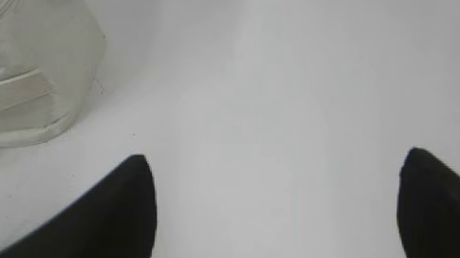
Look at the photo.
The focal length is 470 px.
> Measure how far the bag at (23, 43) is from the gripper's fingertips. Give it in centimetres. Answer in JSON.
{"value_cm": 25.4}
